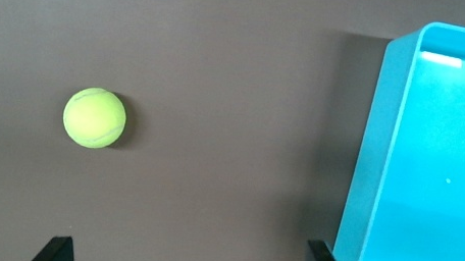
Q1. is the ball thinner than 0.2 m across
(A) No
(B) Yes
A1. (B) Yes

